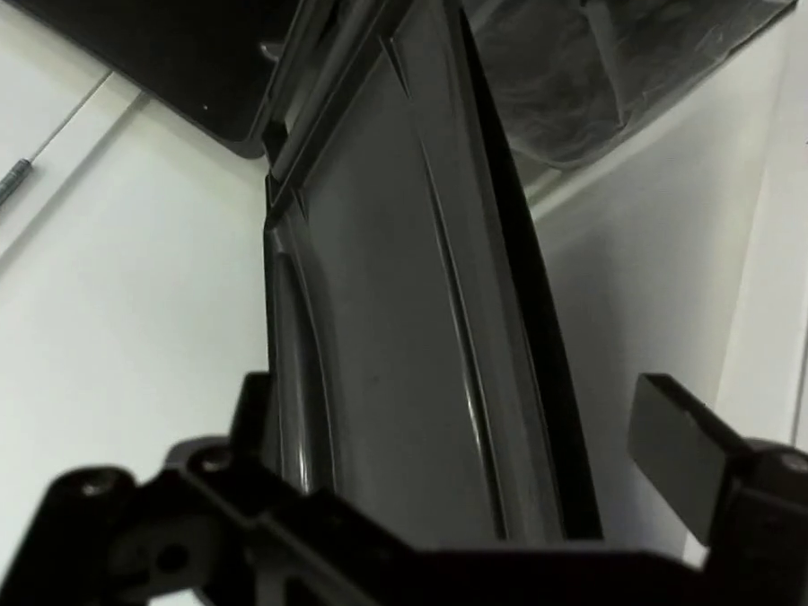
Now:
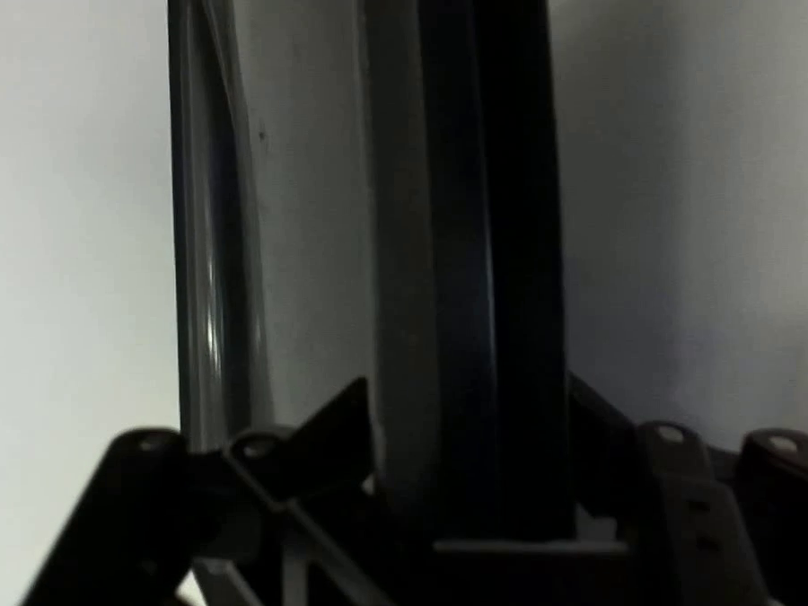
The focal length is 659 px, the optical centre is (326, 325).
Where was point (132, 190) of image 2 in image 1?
[217, 380]
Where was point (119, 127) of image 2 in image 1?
[209, 333]
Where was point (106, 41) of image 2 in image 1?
[200, 270]
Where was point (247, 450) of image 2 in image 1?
on the gripper
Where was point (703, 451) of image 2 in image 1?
on the gripper
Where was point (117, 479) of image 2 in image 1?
on the gripper
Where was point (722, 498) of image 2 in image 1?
on the gripper
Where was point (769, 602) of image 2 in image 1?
on the gripper
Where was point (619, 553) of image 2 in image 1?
on the gripper
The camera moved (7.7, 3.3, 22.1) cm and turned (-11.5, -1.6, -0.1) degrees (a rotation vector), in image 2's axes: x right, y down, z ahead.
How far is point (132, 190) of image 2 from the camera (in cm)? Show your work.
Match in image 1: (217, 380)
Lens distortion: small
With the camera's turn undone = (217, 380) rotated by (11.5, 1.6, 0.1) degrees = (236, 247)
Shift in x = 236 - 132 = 104 px
Pixels from centre = 236 - 326 = -90 px
Depth = (focal length * move right - pixels from centre * move ahead) / shift = (659 * 7.7 - (-90) * 22.1) / 104 = (5074.3 - (-1989)) / 104 = 7063.3 / 104 = 67.9 cm
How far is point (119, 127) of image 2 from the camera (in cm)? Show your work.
Match in image 1: (209, 333)
Lens distortion: small
With the camera's turn undone = (209, 333) rotated by (11.5, 1.6, 0.1) degrees = (226, 199)
Shift in x = 226 - 119 = 107 px
Pixels from centre = 226 - 326 = -100 px
Depth = (focal length * move right - pixels from centre * move ahead) / shift = (659 * 7.7 - (-100) * 22.1) / 107 = (5074.3 - (-2210)) / 107 = 7284.3 / 107 = 68.1 cm
